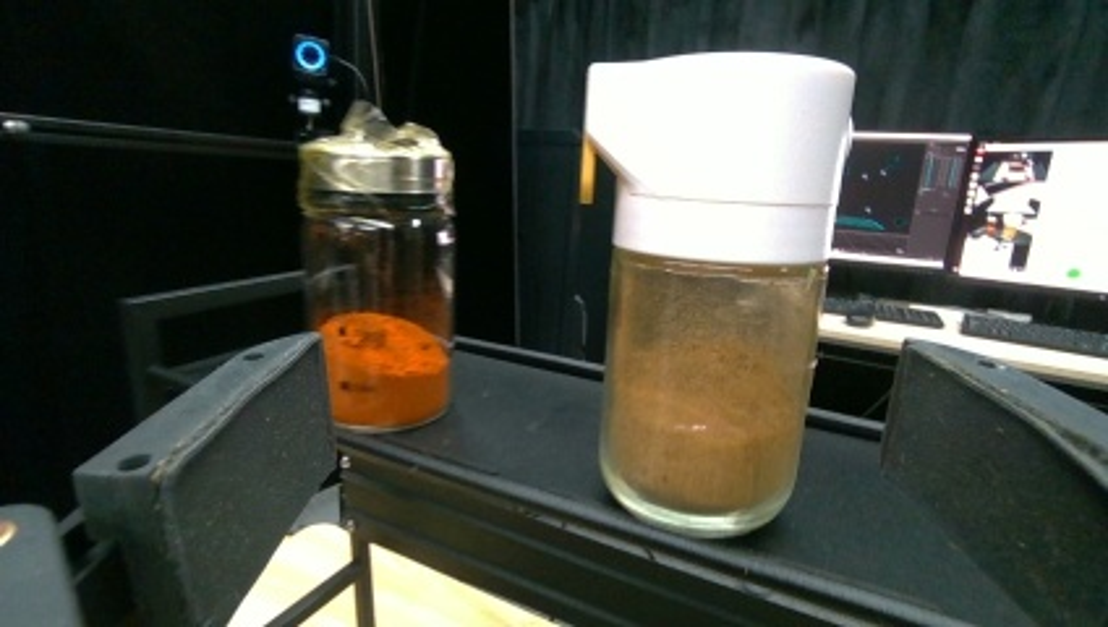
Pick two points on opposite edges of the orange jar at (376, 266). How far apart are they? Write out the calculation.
True size ≈ 5.5 cm
Edges: (304, 266), (453, 266)
Size in the image = 453 − 304 = 149 px
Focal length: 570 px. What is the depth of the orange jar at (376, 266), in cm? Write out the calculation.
Distance from the camera = focal length × true size ÷ size in the image = 570 × 5.5 ÷ 149 = 21.0 cm
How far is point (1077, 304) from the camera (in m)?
1.693
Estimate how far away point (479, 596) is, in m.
0.504
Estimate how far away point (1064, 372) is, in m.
1.225
